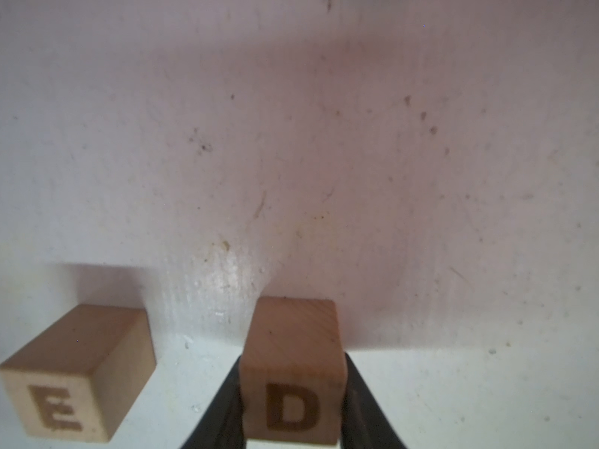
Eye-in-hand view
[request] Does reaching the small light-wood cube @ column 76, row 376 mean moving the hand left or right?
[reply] left
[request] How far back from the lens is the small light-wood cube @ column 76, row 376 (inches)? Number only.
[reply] 3.0
